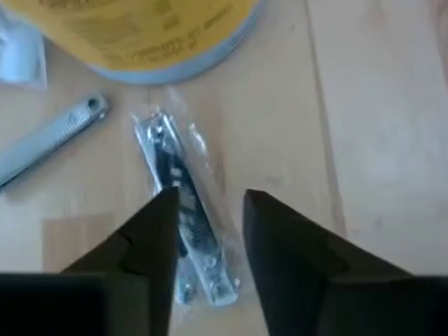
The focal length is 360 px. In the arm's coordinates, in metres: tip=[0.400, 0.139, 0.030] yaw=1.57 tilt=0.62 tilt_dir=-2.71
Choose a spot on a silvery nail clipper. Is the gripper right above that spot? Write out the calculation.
Silvery nail clipper: at (17, 160)
Where the gripper would land: (231, 203)
Offset right in the picture ≈ -0.100 m
Offset up in the picture ≈ 0.020 m
Picture right, in the arm's axes = (cos(yaw), sin(yaw)) = (cos(1.57), sin(1.57)) = (0.001, 1.000)
Picture up, in the arm's axes = (-sin(yaw), cos(yaw)) = (-1.000, 0.001)
Move = offset right · picture right + offset up · picture up = -0.100 · (0.001, 1.000) + 0.020 · (-1.000, 0.001) = (-0.020, -0.100) m
New position = tip + move = (0.400, 0.139) + (-0.020, -0.100) = (0.380, 0.039) m
Length of the move = √((-0.020)² + (-0.100)²) = 0.102 m
Lined up (within 0.02 m)? 0.102 ≥ 0.02, so no
